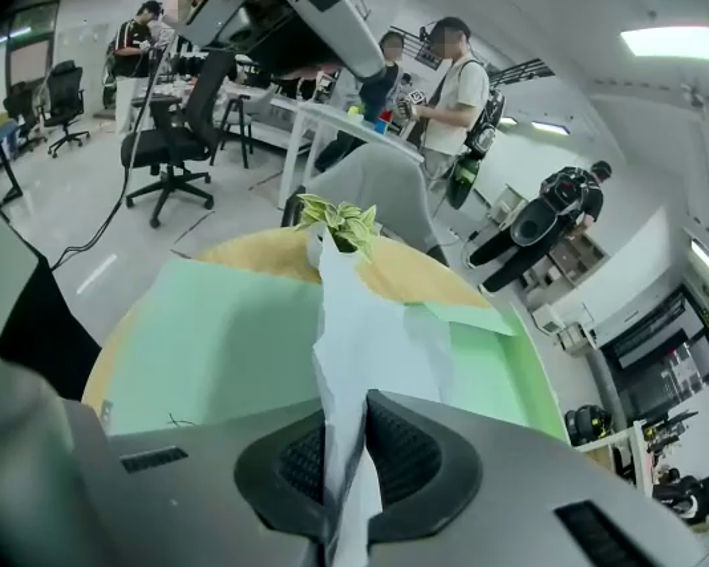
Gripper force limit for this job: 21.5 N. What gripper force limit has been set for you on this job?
The gripper force limit is 21.5 N.

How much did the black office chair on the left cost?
I can't tell the chair's price from this photo.

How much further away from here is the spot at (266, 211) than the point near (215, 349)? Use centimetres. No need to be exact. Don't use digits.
one hundred twenty-four centimetres

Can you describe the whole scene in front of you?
A gripper is holding a crumpled white sheet over a round wooden table that has green sheets and a leafy plant on it. Behind the table is a bright room with office chairs, desks and shelves. Several people are standing in the background, some wearing backpacks.

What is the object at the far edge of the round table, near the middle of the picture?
It is a small potted plant with green and yellowish leaves.

